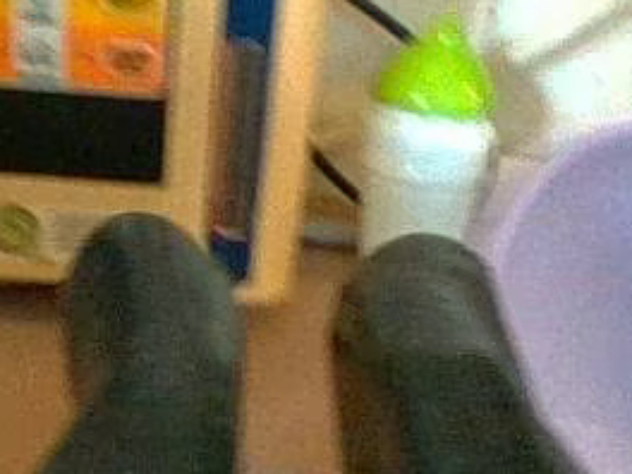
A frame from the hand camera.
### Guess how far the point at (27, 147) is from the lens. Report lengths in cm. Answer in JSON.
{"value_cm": 31.9}

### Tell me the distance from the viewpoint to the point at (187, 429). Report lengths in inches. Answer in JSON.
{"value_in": 2.7}

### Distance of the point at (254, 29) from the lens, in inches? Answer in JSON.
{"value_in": 12.3}

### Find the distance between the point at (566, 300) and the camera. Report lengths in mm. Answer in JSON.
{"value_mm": 185}

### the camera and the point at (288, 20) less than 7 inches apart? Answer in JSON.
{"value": false}

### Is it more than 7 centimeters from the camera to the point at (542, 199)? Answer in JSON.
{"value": true}

